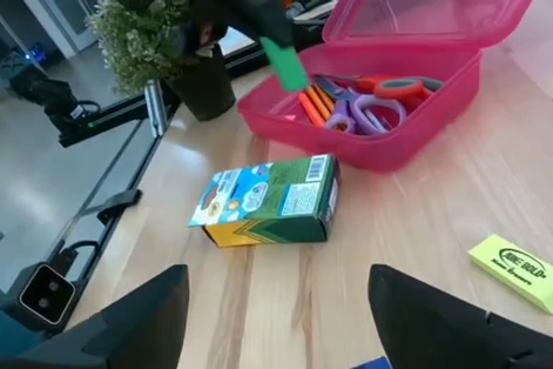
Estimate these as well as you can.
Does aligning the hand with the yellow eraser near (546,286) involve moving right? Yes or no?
yes
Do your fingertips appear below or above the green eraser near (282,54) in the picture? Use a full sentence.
The fingertips appear below the green eraser near (282,54) in the picture.
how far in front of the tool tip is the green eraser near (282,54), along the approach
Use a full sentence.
Depth-wise, along the approach, the green eraser near (282,54) lies in front of the fingers by 8.2 in.
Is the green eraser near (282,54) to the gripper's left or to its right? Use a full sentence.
Measured against the claw, the green eraser near (282,54) lies right.
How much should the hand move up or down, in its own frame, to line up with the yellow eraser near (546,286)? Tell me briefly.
You'd move 1.7 in down.
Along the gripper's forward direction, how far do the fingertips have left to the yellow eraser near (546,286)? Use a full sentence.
The gripper's remaining advance to be level with the yellow eraser near (546,286) is 2.6 in.
